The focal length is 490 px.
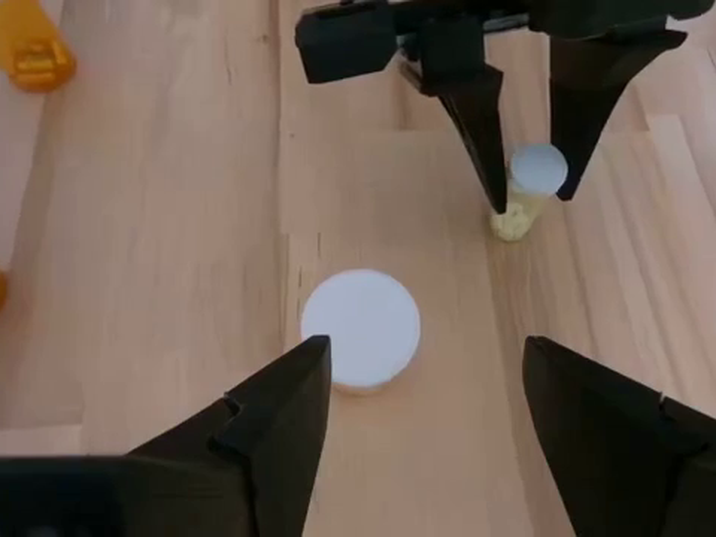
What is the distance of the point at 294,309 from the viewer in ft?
0.819

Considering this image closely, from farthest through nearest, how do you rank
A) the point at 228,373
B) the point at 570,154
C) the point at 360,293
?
the point at 228,373 > the point at 570,154 > the point at 360,293

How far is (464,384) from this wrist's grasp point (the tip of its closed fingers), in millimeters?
138

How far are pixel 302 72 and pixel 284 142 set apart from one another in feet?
0.175

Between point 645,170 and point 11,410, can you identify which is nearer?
point 11,410

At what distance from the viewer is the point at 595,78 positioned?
193 mm

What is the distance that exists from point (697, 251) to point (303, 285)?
222 millimetres

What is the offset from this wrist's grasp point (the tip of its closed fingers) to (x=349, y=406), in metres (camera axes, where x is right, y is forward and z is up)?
(-0.021, 0.124, -0.046)

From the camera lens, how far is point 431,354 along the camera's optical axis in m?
0.242

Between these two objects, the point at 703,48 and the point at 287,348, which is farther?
the point at 703,48

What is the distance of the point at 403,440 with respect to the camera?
22.6 centimetres

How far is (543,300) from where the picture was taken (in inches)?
9.94

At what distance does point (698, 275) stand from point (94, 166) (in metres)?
0.343

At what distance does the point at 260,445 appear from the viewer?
64mm

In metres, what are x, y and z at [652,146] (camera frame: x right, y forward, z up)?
(0.183, 0.290, 0.076)

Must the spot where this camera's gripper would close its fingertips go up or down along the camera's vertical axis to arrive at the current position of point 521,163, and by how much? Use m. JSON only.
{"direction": "up", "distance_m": 0.067}

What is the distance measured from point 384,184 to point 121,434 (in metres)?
0.182

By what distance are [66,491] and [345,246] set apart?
0.748ft

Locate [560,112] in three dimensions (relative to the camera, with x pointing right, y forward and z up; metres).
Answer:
(0.092, 0.216, 0.071)

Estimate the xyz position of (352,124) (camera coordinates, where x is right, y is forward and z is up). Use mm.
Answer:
(-3, 293, 86)

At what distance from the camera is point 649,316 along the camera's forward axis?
0.250m

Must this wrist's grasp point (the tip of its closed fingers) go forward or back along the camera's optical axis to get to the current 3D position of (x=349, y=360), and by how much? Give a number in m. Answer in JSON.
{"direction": "forward", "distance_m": 0.066}

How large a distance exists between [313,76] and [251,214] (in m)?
0.117

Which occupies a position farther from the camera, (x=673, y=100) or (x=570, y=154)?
(x=673, y=100)

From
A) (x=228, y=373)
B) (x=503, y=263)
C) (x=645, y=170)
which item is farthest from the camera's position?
(x=645, y=170)

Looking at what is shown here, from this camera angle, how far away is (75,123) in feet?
0.953

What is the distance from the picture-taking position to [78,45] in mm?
311
